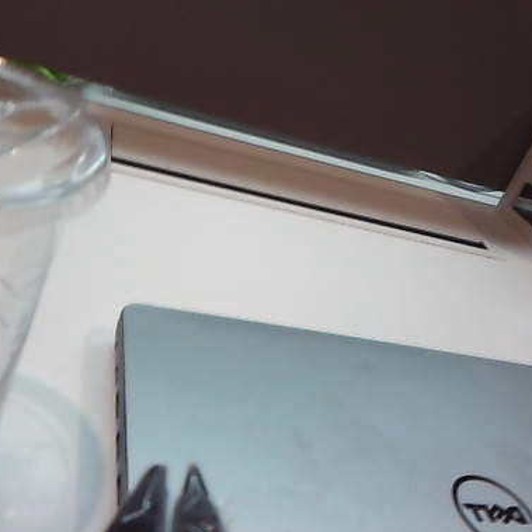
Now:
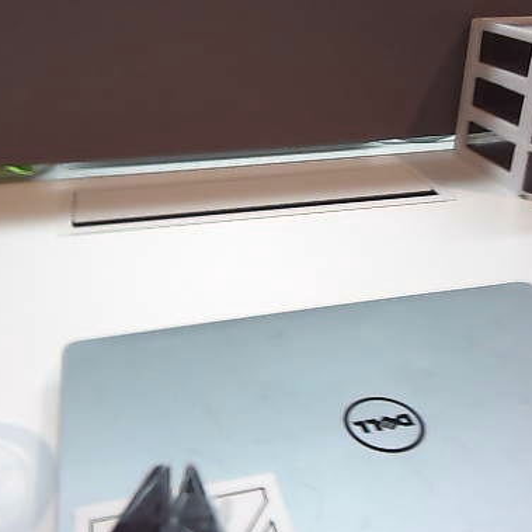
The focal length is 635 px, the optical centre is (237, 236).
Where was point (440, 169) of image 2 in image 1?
[483, 222]
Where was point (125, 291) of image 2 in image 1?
[170, 254]
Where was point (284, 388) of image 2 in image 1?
[380, 435]
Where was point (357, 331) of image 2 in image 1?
[447, 387]
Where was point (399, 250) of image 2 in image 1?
[456, 299]
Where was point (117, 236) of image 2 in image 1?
[158, 187]
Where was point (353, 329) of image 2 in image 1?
[442, 382]
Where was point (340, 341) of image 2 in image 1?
[432, 394]
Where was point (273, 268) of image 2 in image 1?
[329, 278]
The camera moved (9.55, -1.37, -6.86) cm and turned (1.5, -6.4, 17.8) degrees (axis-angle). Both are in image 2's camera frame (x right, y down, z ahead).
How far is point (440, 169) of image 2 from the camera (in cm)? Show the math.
Same point in image 1: (483, 222)
Lens distortion: small
Corrected for the turn = (483, 222) rotated by (-1.5, 6.4, -17.8) degrees = (552, 149)
Parallax in x = 552 − 440 = 112 px
Pixels from centre = 552 − 237 = 315 px
Depth = (focal length × move right − pixels from centre × move ahead) / parallax = (635 × 9.55 − 315 × (-6.86)) / 112 = (6064.25 − (-2160.9)) / 112 = 8225.15 / 112 = 73.4 cm
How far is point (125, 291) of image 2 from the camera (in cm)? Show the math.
Same point in image 1: (170, 254)
Lens distortion: small
Corrected for the turn = (170, 254) rotated by (-1.5, 6.4, -17.8) degrees = (251, 279)
Parallax in x = 251 − 125 = 126 px
Pixels from centre = 251 − 237 = 14 px
Depth = (focal length × move right − pixels from centre × move ahead) / parallax = (635 × 9.55 − 14 × (-6.86)) / 126 = (6064.25 − (-96.04)) / 126 = 6160.29 / 126 = 48.9 cm
